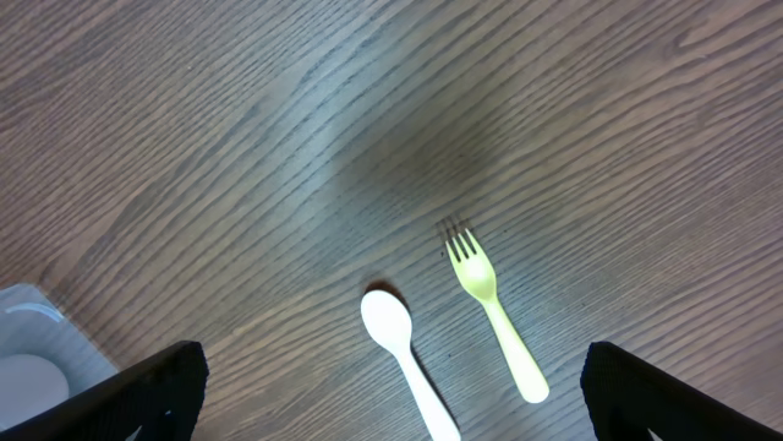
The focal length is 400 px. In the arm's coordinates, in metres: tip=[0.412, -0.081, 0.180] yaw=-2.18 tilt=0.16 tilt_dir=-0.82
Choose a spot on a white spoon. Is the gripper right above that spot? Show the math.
White spoon: pixel (384, 312)
Spot straight below the gripper: (380, 196)
Gap right in the picture ~ 0.004 m
Gap up in the picture ~ -0.086 m
Picture right, in the arm's axes = (cos(yaw), sin(yaw)) = (cos(-2.18), sin(-2.18)) = (-0.572, -0.820)
Picture up, in the arm's axes = (-sin(yaw), cos(yaw)) = (0.820, -0.572)
Move = gap right * picture right + gap up * picture up = 0.004 * (-0.572, -0.820) + (-0.086) * (0.820, -0.572) = (-0.073, 0.046) m
New position = tip + move = (0.412, -0.081) + (-0.073, 0.046) = (0.339, -0.035) m
Length of the move = sqrt((-0.073)**2 + 0.046**2) = 0.086 m
Lined up (within 0.02 m)? 0.086 >= 0.02, so no
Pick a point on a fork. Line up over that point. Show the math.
Fork: pixel (474, 270)
Spot straight below the gripper: (380, 196)
Gap right in the picture ~ 0.067 m
Gap up in the picture ~ -0.051 m
Picture right, in the arm's axes = (cos(yaw), sin(yaw)) = (cos(-2.18), sin(-2.18)) = (-0.572, -0.820)
Picture up, in the arm's axes = (-sin(yaw), cos(yaw)) = (0.820, -0.572)
Move = gap right * picture right + gap up * picture up = 0.067 * (-0.572, -0.820) + (-0.051) * (0.820, -0.572) = (-0.080, -0.026) m
New position = tip + move = (0.412, -0.081) + (-0.080, -0.026) = (0.332, -0.107) m
Length of the move = sqrt((-0.080)**2 + (-0.026)**2) = 0.084 m
Already lined up (within 0.02 m)? 0.084 >= 0.02, so no
